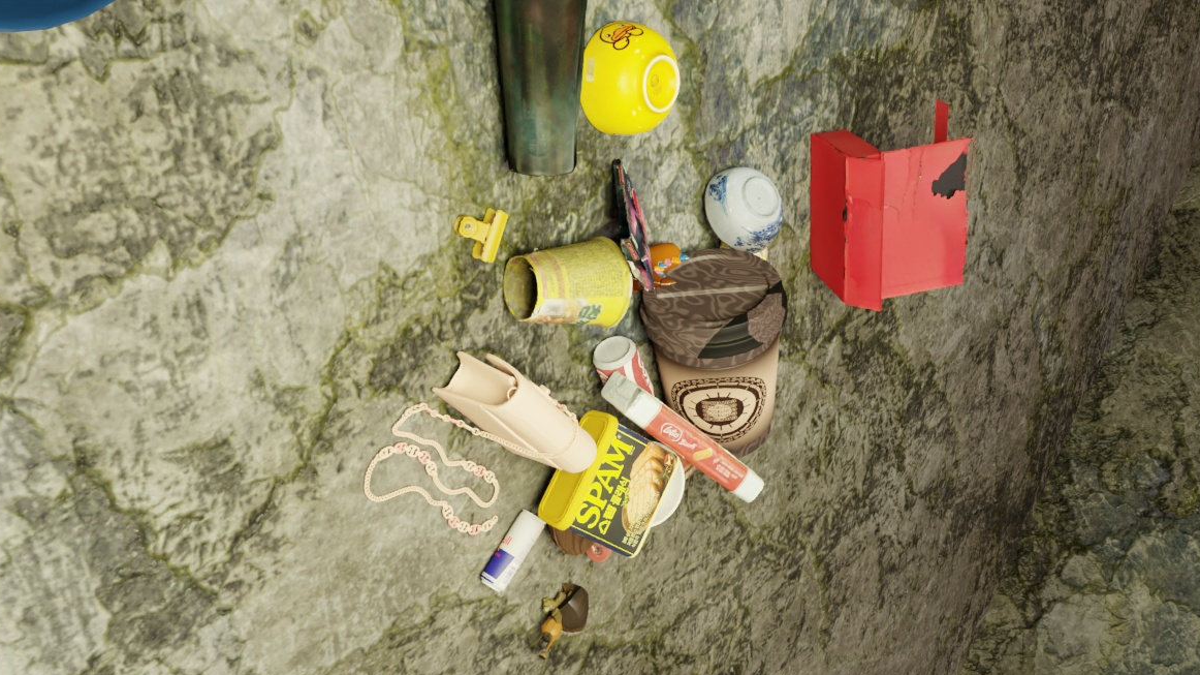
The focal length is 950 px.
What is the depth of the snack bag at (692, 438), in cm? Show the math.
Edges: (605, 382), (759, 493)
Real size across the line of sight ≈ 22.2 cm
Apparent size = √((759 - 605)² + (493 - 382)²) = 190 px
Depth = focal length × real size / apparent size = 950 × 22.2 / 190 = 111.0 cm
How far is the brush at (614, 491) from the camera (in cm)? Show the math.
Edges: (632, 432), (604, 546)
Real size across the line of sight ≈ 14.8 cm
Apparent size = √((632 - 604)² + (546 - 432)²) = 117 px
Depth = focal length × real size / apparent size = 950 × 14.8 / 117 = 120.2 cm
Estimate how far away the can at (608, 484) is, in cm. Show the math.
Edges: (612, 414), (555, 534)
Real size across the line of sight ≈ 14.9 cm
Apparent size = √((612 - 555)² + (534 - 414)²) = 133 px
Depth = focal length × real size / apparent size = 950 × 14.9 / 133 = 106.4 cm
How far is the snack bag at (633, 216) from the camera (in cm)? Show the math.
Edges: (621, 161), (640, 286)
Real size across the line of sight ≈ 13.6 cm
Apparent size = √((640 - 621)² + (286 - 161)²) = 126 px
Depth = focal length × real size / apparent size = 950 × 13.6 / 126 = 102.5 cm
